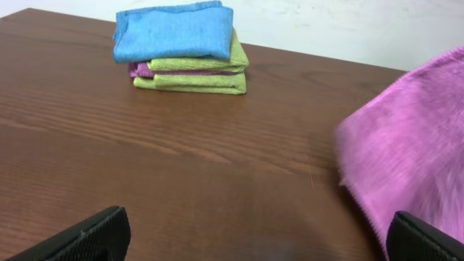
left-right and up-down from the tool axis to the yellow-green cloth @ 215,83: left 6 cm, then down 6 cm
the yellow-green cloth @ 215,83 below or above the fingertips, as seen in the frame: above
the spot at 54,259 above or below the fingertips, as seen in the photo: below
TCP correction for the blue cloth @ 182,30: left 11 cm, then up 1 cm
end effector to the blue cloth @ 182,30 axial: 35 cm
